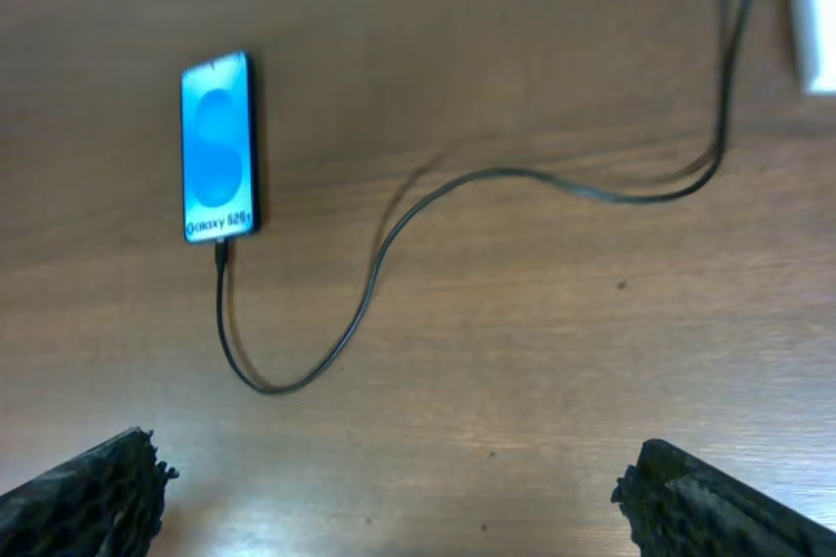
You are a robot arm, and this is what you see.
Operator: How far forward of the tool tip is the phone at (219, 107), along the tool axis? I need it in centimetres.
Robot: The axial distance from the jaws to the phone at (219, 107) is 38.8 cm.
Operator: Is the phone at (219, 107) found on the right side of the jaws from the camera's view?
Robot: nope
